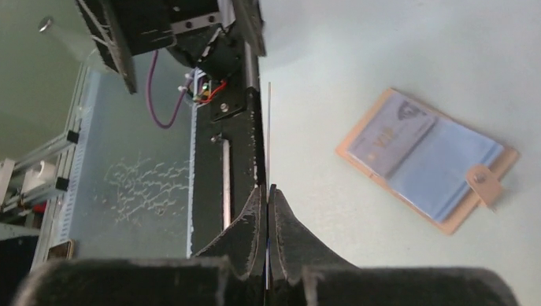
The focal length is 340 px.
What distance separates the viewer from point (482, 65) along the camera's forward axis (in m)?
0.372

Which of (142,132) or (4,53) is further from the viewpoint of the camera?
(4,53)

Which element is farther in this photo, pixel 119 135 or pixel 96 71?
pixel 96 71

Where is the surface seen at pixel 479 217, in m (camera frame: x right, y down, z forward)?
(0.200, 0.062, 0.320)

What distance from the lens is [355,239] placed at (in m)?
0.376

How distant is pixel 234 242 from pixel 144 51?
23.0cm

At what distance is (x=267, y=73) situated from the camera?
550 mm

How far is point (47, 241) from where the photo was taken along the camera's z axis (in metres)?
0.718

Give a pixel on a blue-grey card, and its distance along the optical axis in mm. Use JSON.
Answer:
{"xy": [391, 137], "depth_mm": 387}

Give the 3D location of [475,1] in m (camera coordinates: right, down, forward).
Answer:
(0.246, -0.181, 0.405)

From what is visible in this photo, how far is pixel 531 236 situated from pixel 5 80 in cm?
168.4

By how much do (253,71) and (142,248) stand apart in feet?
1.126

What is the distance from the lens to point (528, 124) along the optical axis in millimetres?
327

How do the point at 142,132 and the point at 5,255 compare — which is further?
the point at 5,255

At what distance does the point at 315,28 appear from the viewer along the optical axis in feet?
1.740

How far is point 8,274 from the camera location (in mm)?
880

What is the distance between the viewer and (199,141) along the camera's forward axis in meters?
0.571

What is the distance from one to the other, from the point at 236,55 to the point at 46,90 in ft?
4.001
